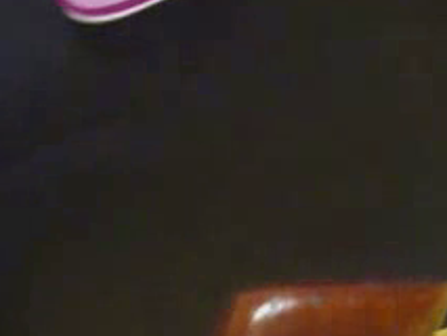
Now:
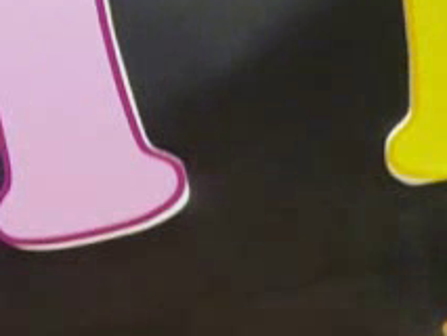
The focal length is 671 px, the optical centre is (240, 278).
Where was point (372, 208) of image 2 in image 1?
out of view
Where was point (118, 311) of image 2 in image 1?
out of view
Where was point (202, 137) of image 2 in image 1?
out of view
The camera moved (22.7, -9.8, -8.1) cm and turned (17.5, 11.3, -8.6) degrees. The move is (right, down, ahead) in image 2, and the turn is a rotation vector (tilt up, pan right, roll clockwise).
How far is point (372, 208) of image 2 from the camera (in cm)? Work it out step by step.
In image 1: out of view, so can't triangulate
Depth by eye ≈ 50.9 cm
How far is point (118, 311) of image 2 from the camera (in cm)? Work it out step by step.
In image 1: out of view, so can't triangulate
Depth by eye ≈ 51.8 cm
